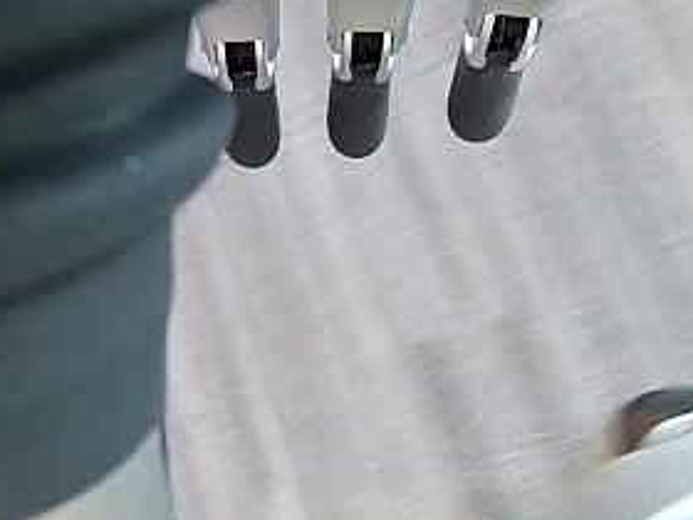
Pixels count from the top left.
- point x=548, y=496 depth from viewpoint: 0.529m
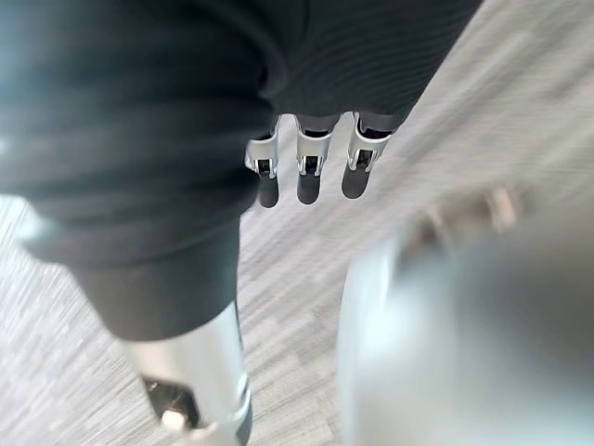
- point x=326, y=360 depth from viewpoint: 0.650m
